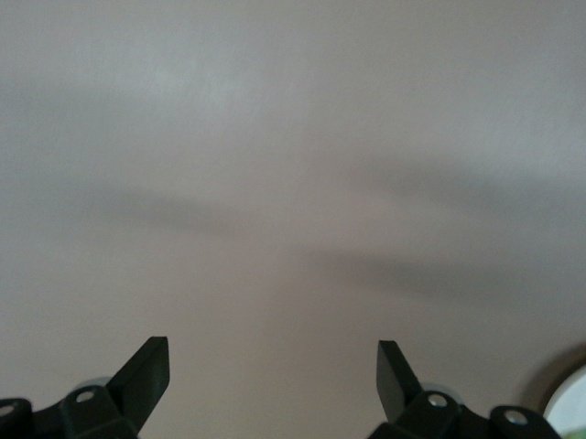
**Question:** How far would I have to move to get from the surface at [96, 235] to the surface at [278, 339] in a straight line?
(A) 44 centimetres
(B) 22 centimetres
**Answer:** B

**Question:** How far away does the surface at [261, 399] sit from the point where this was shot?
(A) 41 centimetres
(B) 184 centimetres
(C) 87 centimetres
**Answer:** A

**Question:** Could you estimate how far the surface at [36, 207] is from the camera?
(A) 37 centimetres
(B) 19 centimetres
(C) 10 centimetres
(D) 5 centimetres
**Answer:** A

